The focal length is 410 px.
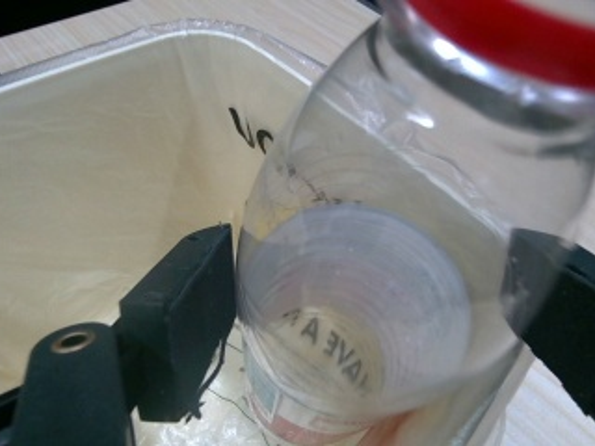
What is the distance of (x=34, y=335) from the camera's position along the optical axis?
7.88 inches

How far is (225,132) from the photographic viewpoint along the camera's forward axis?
0.623ft

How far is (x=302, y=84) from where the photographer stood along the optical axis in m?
0.146

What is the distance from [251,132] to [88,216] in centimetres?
7.9

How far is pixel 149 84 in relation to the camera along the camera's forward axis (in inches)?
6.28

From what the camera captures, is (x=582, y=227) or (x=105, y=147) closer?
(x=105, y=147)

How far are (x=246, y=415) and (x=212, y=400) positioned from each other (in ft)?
0.062

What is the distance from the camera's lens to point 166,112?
17.2 cm

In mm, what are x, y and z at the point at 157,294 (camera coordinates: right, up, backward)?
(-22, -12, -67)

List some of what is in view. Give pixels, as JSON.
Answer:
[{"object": "clear bottle", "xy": [406, 242]}]

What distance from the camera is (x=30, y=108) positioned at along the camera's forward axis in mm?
138

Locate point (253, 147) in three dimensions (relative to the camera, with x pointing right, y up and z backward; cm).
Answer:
(-1.9, 3.4, -18.7)

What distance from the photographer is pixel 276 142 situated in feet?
0.561

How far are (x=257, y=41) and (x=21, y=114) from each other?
82 millimetres

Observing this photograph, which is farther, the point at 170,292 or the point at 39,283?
the point at 39,283

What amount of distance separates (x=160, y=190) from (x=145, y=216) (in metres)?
0.016

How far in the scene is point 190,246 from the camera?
0.282 feet

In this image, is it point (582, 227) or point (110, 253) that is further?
point (582, 227)
